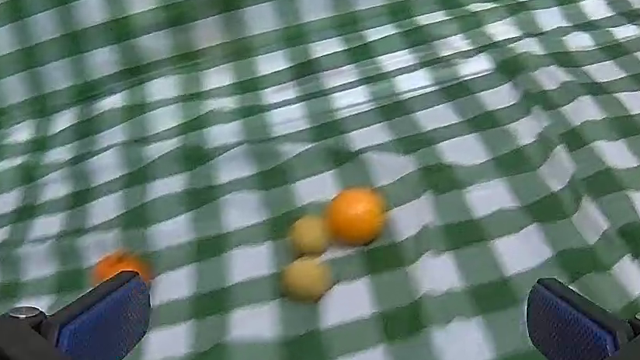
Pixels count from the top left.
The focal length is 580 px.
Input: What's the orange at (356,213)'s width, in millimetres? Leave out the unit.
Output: 39
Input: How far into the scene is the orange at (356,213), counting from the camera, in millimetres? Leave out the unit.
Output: 379
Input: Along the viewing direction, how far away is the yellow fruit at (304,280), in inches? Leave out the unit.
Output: 14
